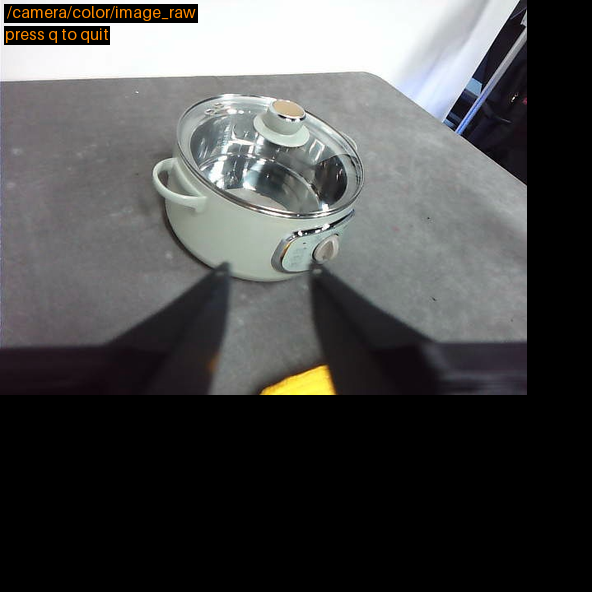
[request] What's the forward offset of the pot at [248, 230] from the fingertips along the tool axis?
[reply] 244 mm.
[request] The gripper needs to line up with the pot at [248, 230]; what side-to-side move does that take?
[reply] Left by 23 mm.
